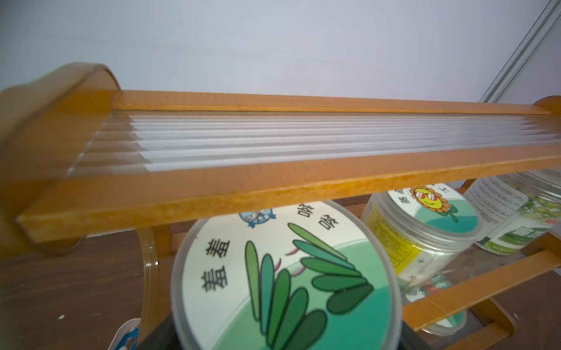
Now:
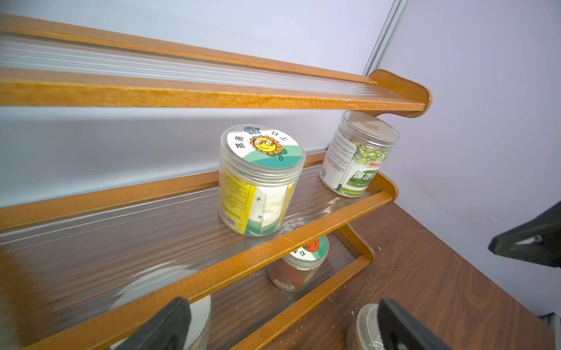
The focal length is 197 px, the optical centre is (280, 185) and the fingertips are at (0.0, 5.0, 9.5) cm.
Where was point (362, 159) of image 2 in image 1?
[535, 214]
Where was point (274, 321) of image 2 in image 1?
out of view
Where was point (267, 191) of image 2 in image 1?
[436, 255]
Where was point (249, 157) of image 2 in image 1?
[421, 216]
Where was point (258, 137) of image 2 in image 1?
[416, 188]
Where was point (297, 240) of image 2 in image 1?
[447, 307]
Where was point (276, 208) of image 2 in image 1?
[433, 271]
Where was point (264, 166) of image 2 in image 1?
[440, 229]
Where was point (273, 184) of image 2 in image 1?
[445, 250]
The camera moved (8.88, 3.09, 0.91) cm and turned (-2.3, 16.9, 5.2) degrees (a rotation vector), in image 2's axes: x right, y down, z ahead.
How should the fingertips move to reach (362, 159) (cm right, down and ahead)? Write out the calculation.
In image 1: (535, 214)
Lens distortion: small
Corrected for the turn = (535, 214) rotated by (2.3, -16.9, -5.2) degrees = (420, 185)
Disparity in x = 420 - 362 = 58 px
Pixels from centre = 420 - 280 = 140 px
Depth = (focal length * move right - pixels from centre * move ahead) / disparity = (197 * 8.88 - 140 * 0.91) / 58 = (1749.36 - 127.4) / 58 = 1621.96 / 58 = 28.0 cm
Right of the camera ~ 11.7 cm
Down from the camera ~ -3.4 cm
From the fingertips = (right, down, depth) - fingertips = (11.7, -3.4, 28.0) - (0.0, 5.0, 9.5) = (11.7, -8.4, 18.5) cm
Would the fingertips close on that exact spot? no
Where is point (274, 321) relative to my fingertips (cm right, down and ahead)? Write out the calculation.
In image 1: out of view, so can't triangulate
Depth ~ 28.5 cm
Right of the camera ~ -0.8 cm
Down from the camera ~ 18.4 cm
From the fingertips = (right, down, depth) - fingertips = (-0.8, 18.4, 28.5) - (0.0, 5.0, 9.5) = (-0.8, 13.4, 19.0) cm
Would the fingertips close on that exact spot? no
